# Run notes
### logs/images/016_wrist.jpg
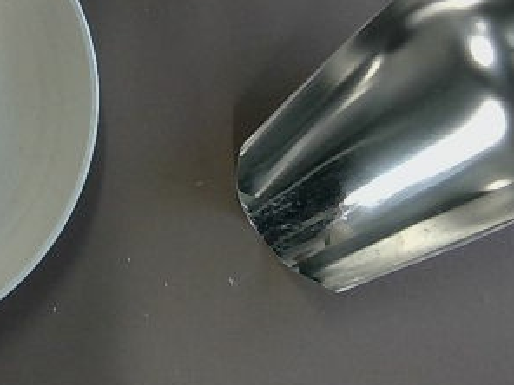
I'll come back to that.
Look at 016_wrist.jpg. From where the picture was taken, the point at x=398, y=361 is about 14.0 inches away.
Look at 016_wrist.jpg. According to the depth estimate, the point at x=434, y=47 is 12.7 inches from the camera.
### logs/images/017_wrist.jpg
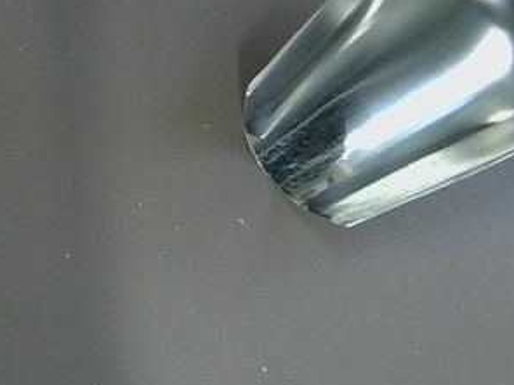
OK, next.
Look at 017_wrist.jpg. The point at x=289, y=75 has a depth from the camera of 13.0 inches.
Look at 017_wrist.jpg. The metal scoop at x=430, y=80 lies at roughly 13.0 inches from the camera.
